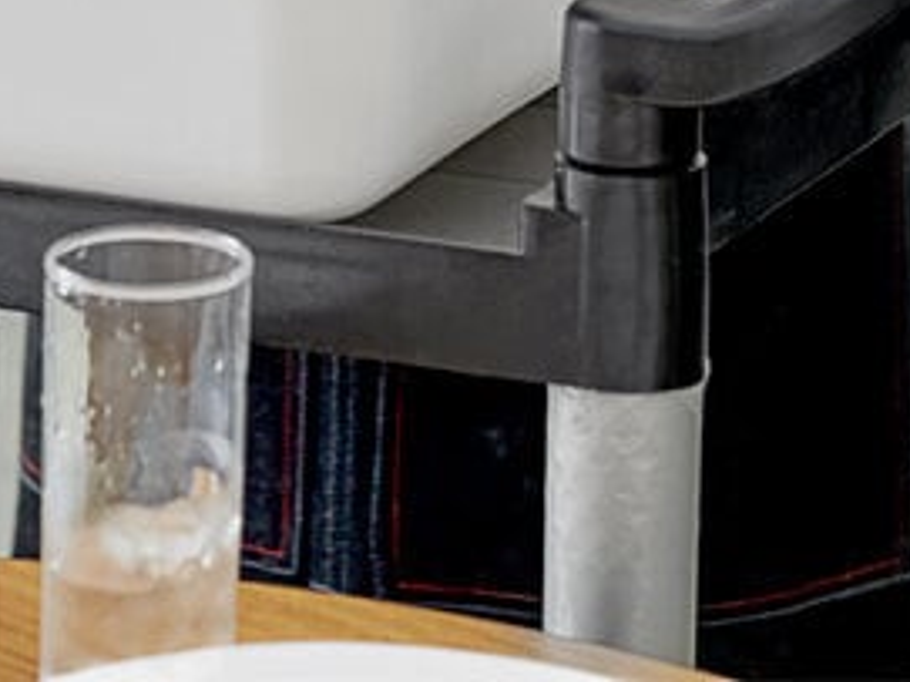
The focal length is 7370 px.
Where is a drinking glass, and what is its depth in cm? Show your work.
Pixel: (142, 441)
Endpoints: (129, 656), (152, 226)
Apparent size = sqrt((152 - 129)**2 + (656 - 226)**2) = 431 px
Actual size ~ 12.6 cm
Distance = focal length * actual size / apparent size = 7370 * 12.6 / 431 = 215.5 cm
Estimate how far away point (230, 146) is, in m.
2.255
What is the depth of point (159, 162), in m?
2.269
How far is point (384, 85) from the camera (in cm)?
225.1
